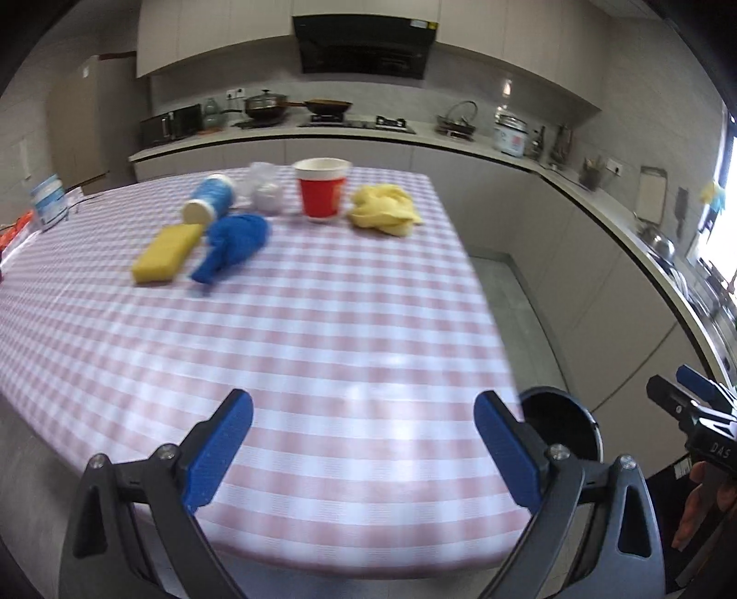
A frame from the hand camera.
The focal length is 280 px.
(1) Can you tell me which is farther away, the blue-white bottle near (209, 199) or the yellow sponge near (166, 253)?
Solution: the blue-white bottle
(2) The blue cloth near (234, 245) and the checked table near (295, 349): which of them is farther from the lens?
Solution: the blue cloth
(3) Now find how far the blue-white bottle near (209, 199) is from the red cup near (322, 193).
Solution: 16.3 cm
